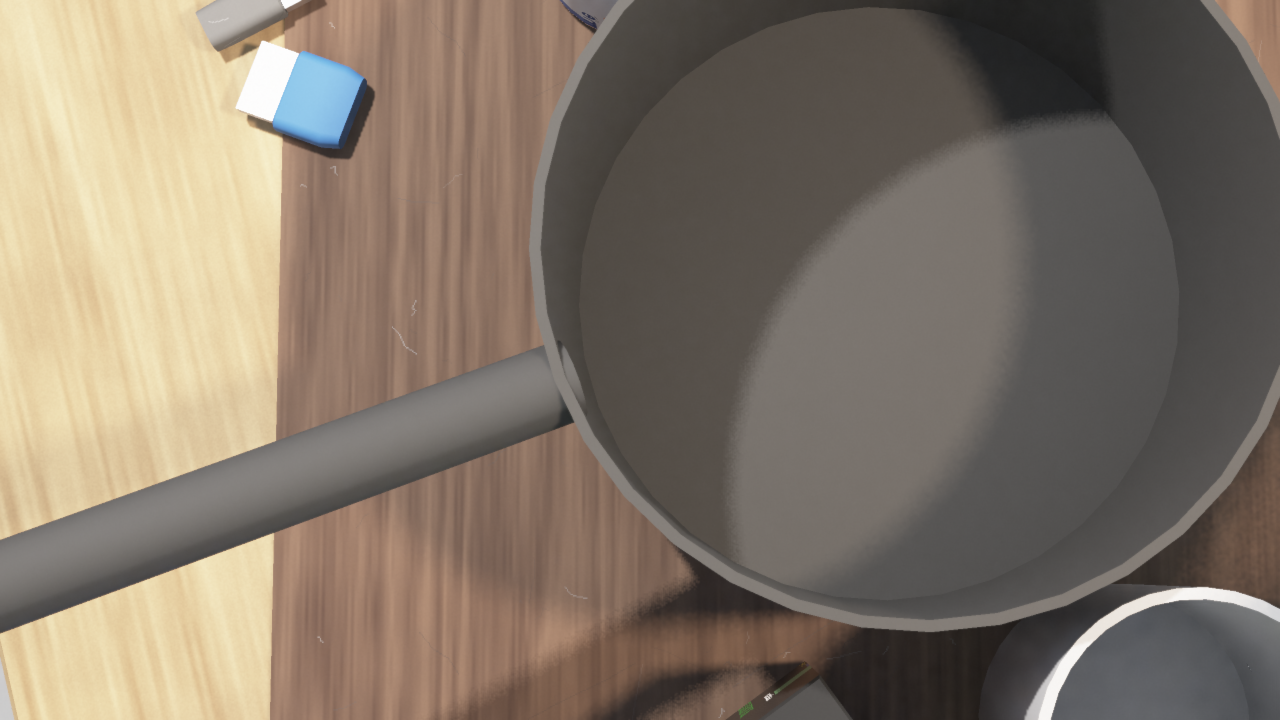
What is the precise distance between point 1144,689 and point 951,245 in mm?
149

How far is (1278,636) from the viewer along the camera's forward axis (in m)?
0.52

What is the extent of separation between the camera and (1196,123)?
0.55 meters

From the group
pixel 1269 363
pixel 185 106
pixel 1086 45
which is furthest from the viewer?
pixel 185 106

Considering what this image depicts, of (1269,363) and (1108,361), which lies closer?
(1269,363)

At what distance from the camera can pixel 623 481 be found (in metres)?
0.49

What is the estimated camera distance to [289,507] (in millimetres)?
483

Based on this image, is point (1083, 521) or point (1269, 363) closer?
point (1269, 363)

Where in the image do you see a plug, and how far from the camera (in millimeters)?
(303,95), 613 millimeters

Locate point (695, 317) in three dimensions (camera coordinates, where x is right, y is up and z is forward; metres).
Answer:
(0.017, 0.013, 0.608)

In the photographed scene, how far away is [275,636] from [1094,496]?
0.26 metres

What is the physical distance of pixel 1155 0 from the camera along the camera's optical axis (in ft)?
1.71

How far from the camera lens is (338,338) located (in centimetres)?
61.5

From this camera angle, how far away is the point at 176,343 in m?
0.62

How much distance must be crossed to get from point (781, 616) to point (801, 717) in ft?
0.26

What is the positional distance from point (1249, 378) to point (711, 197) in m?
0.18

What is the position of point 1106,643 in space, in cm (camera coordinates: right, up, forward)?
(14.3, -8.7, 59.4)

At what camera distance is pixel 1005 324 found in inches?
23.82
